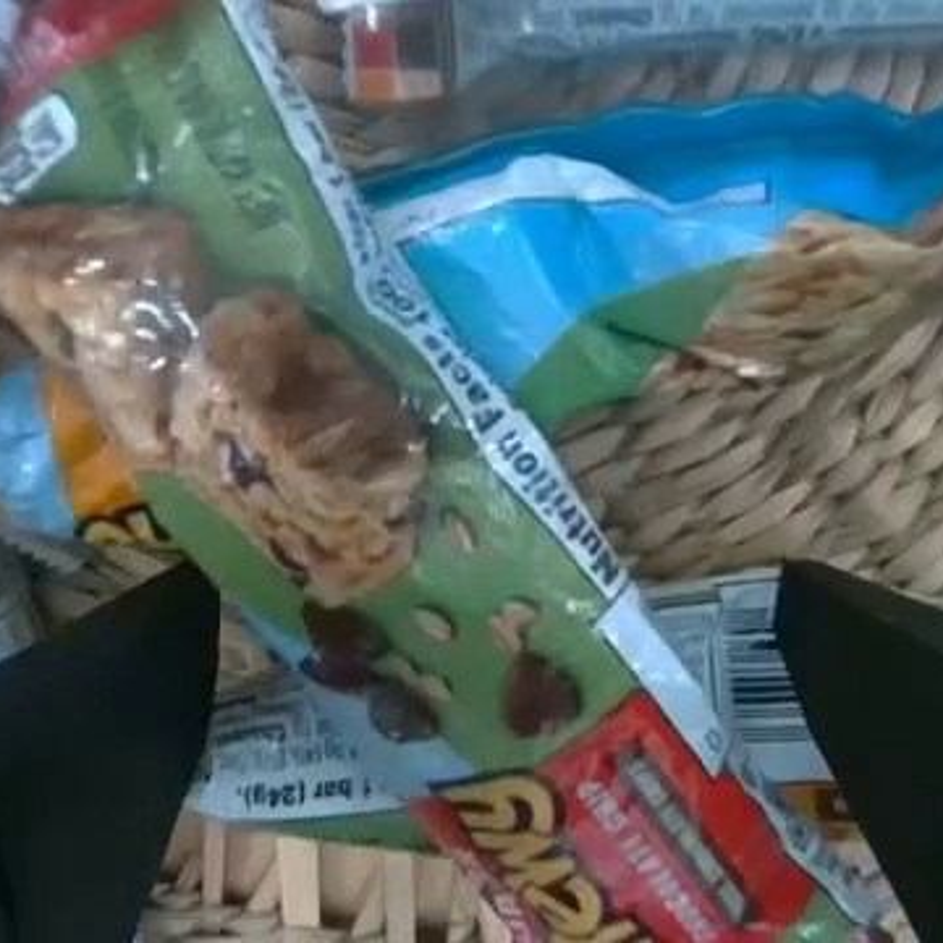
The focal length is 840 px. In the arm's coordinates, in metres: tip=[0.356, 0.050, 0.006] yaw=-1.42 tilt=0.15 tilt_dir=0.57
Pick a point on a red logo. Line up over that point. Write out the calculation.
Red logo: pixel (650, 829)
Where the gripper would land: (490, 610)
Gap right in the picture: about 0.016 m
Gap up in the picture: about -0.013 m
Picture right, in the arm's axes = (cos(yaw), sin(yaw)) = (cos(-1.42), sin(-1.42)) = (0.150, -0.989)
Picture up, in the arm's axes = (-sin(yaw), cos(yaw)) = (0.989, 0.150)
Move = gap right * picture right + gap up * picture up = 0.016 * (0.150, -0.989) + (-0.013) * (0.989, 0.150) = (-0.010, -0.018) m
Target = tip + move = (0.356, 0.050) + (-0.010, -0.018) = (0.346, 0.032) m
Distance to move = sqrt((-0.010)^2 + (-0.018)^2) = 0.021 m
Lined up before moving (within 0.02 m)? 0.021 >= 0.02, so no
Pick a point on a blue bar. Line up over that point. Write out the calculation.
Blue bar: pixel (619, 263)
Where the gripper would land: (490, 610)
Gap right in the picture: about 0.012 m
Gap up in the picture: about 0.044 m
Picture right, in the arm's axes = (cos(yaw), sin(yaw)) = (cos(-1.42), sin(-1.42)) = (0.150, -0.989)
Picture up, in the arm's axes = (-sin(yaw), cos(yaw)) = (0.989, 0.150)
Move = gap right * picture right + gap up * picture up = 0.012 * (0.150, -0.989) + 0.044 * (0.989, 0.150) = (0.045, -0.005) m
Target = tip + move = (0.356, 0.050) + (0.045, -0.005) = (0.401, 0.045) m
Distance to move = sqrt(0.045^2 + (-0.005)^2) = 0.045 m
Lined up before moving (within 0.02 m)? 0.045 >= 0.02, so no
